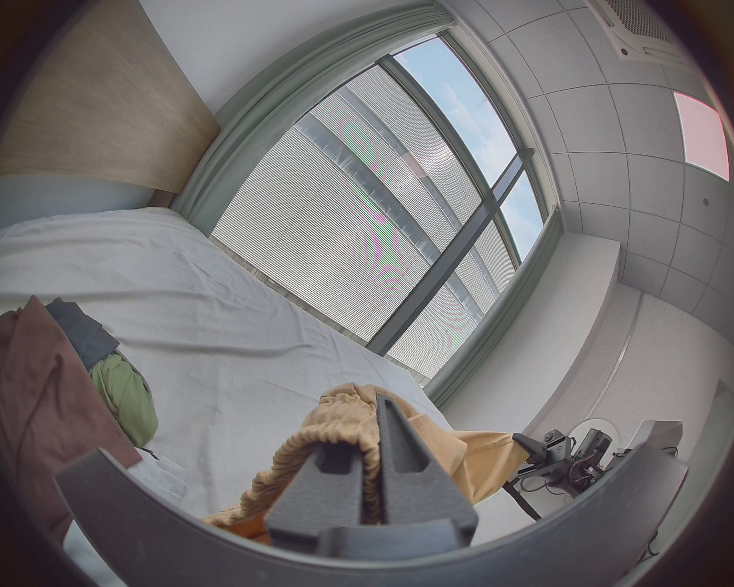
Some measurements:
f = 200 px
How far is the surface at [276, 331] from me, looking through this camera? Round it. Don't use digits.
sixty-eight centimetres
Tell me the distance from the viewpoint to the surface at [289, 148]. Round it. Don't use digits.
ninety-four centimetres
Can you estimate how far the surface at [289, 148] is from the surface at [276, 331]? Round it. Don't use digits.
one hundred one centimetres
How far off is the surface at [452, 195] from whoever took this picture? Round it. Don't use digits.
one hundred forty-two centimetres
How far is the surface at [327, 310] away from the surface at [452, 195]? Round it. Don't use digits.
one hundred thirty-two centimetres
what depth is the surface at [327, 310] at
Round it. Don't use digits.
one hundred thirty-four centimetres
